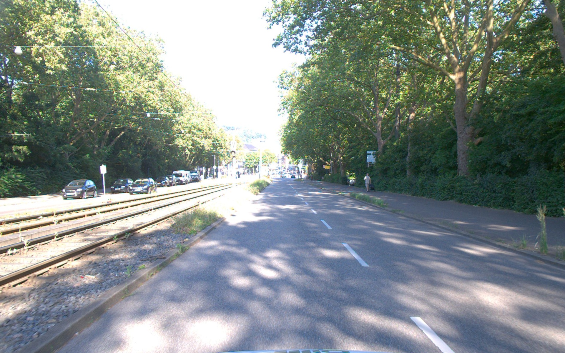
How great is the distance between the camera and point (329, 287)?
682 centimetres

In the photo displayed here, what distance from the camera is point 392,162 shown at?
40336 millimetres

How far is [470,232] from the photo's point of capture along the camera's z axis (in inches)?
522

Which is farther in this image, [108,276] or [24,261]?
[24,261]

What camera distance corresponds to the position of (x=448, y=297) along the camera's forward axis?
20.8ft

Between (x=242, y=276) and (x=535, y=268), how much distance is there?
5.31 metres

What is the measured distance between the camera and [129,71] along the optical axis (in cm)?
5019

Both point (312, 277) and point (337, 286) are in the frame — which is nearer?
point (337, 286)

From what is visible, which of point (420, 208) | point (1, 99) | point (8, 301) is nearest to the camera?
point (8, 301)

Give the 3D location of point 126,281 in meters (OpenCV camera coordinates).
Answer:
(-2.28, 1.46, 6.73)

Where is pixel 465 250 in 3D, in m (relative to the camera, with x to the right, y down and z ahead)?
(4.03, 1.64, 10.70)

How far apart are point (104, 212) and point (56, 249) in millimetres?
9039

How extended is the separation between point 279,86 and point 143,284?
42054mm

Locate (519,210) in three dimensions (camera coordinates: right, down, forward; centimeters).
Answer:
(921, 139, 1885)

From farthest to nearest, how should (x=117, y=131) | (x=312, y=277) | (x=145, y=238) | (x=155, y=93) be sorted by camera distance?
(x=117, y=131)
(x=155, y=93)
(x=145, y=238)
(x=312, y=277)

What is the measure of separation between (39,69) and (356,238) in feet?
91.1

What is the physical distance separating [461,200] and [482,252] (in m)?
15.0

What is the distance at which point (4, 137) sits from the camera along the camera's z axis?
35.5 meters

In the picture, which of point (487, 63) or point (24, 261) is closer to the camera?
point (24, 261)

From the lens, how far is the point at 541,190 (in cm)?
1700

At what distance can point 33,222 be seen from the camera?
16.0 metres

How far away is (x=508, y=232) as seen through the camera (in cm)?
1301

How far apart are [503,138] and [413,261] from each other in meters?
12.9
